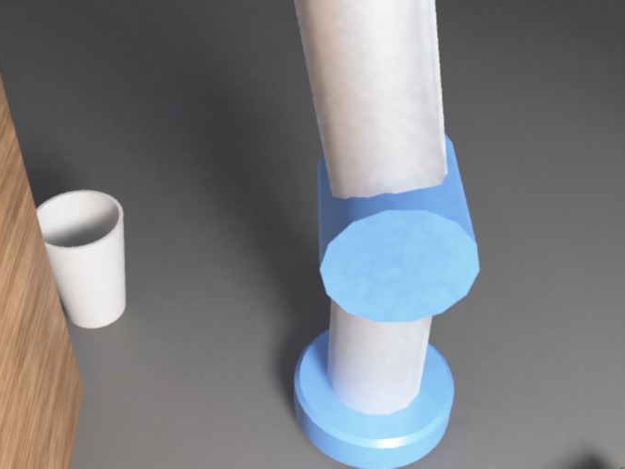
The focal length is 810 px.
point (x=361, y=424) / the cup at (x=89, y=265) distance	0.24m
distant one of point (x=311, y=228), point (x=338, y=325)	Point (x=311, y=228)
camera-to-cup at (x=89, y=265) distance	0.63m
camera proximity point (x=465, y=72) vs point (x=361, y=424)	Point (x=361, y=424)
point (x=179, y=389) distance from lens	0.64m
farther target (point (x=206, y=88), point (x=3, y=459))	Point (x=206, y=88)
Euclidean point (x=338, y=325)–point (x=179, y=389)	0.17m
